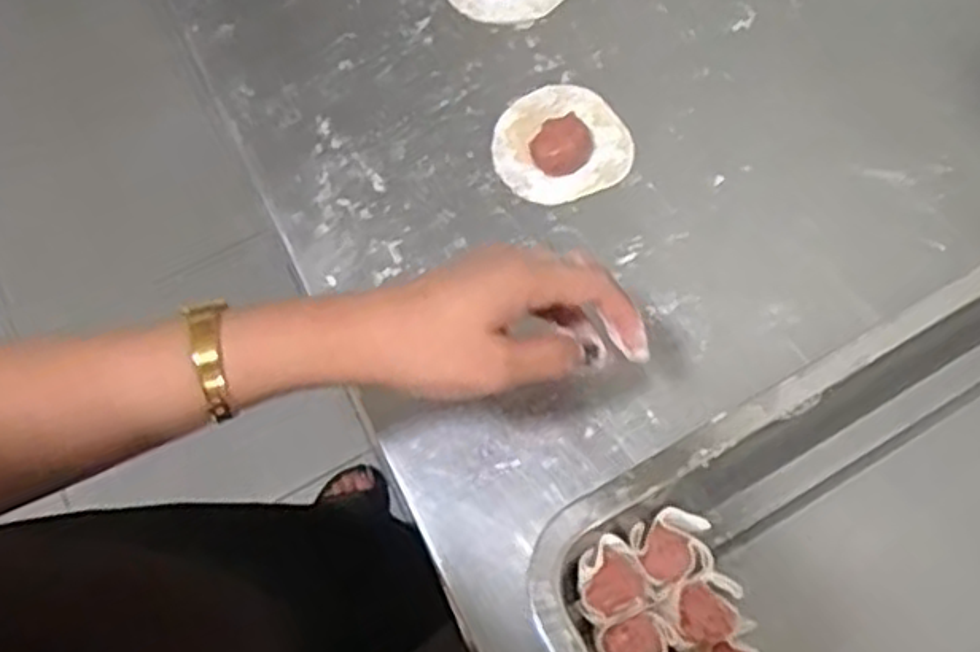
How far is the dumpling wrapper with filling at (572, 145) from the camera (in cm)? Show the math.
Endpoints: (490, 146), (635, 147)
Physical span: about 9.0 cm
Span in pixels = sqrt((635 - 490)^2 + (147 - 146)^2) = 145 px
Focal length: about 930 px
Distance = focal length * physical span / span in pixels = 930 * 9.0 / 145 = 57.7 cm
